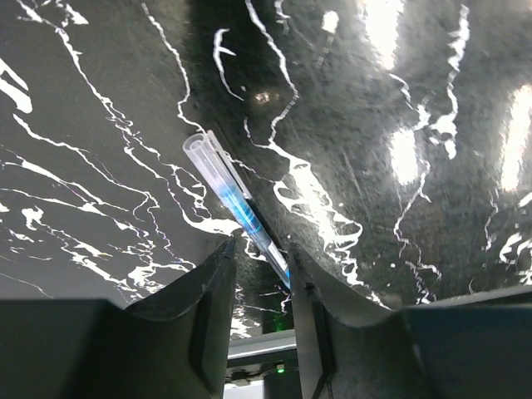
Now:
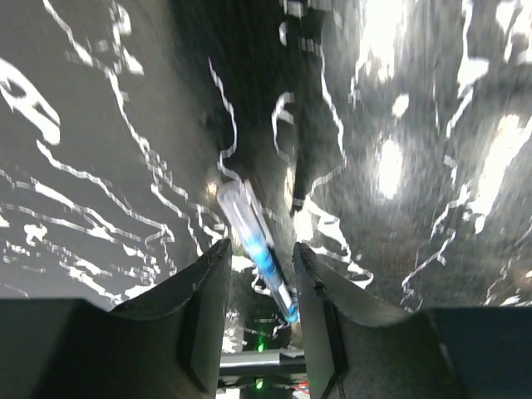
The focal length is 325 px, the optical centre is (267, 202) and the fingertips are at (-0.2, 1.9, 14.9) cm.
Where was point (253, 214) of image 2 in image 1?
[222, 164]
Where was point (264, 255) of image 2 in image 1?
[244, 208]
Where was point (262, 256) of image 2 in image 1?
[242, 209]
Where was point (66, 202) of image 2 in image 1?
[53, 178]
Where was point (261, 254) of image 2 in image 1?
[240, 207]
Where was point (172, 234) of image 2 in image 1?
[156, 202]
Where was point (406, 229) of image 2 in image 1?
[378, 166]
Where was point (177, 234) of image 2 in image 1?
[161, 201]
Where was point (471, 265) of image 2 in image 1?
[458, 200]
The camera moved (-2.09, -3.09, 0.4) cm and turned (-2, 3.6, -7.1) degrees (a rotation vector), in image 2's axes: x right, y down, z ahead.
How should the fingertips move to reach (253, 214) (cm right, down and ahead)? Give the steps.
Match in image 1: (222, 164)
Lens distortion: small
Corrected for the turn = (222, 164) rotated by (2, -3.6, 7.1) degrees = (207, 145)
Parallax in y = 145 - 214 = -69 px
Pixels from centre = 145 - 202 = -57 px
Depth = (focal length · move down - pixels from centre · move ahead) / parallax = (325 · (-3.09) - (-57) · 0.4) / (-69) = (-1004.25 - (-22.8)) / (-69) = -981.45 / (-69) = 14.2 cm
Right of the camera = (x - centre x) · depth / focal length = (253 - 267) · 14.2 / 325 = -0.6 cm
Down from the camera = (y - centre y) · depth / focal length = (214 - 202) · 14.2 / 325 = 0.5 cm
From the fingertips = (right, down, depth) - fingertips = (-0.6, 0.5, 14.2) - (-0.2, 1.9, 14.9) = (-0.4, -1.4, -0.7) cm
Is that point where the fingertips would close? maybe
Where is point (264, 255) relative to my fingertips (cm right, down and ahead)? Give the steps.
Match in image 1: (244, 208)
Lens distortion: small
Corrected for the turn = (244, 208) rotated by (2, -3.6, 7.1) degrees = (224, 193)
Parallax in y = 193 - 255 = -62 px
Pixels from centre = 193 - 202 = -9 px
Depth = (focal length · move down - pixels from centre · move ahead) / parallax = (325 · (-3.09) - (-9) · 0.4) / (-62) = (-1004.25 - (-3.6)) / (-62) = -1000.65 / (-62) = 16.1 cm
Right of the camera = (x - centre x) · depth / focal length = (264 - 267) · 16.1 / 325 = -0.1 cm
Down from the camera = (y - centre y) · depth / focal length = (255 - 202) · 16.1 / 325 = 2.6 cm
From the fingertips = (right, down, depth) - fingertips = (-0.1, 2.6, 16.1) - (-0.2, 1.9, 14.9) = (0.1, 0.7, 1.2) cm
Is that point where the fingertips would close? maybe
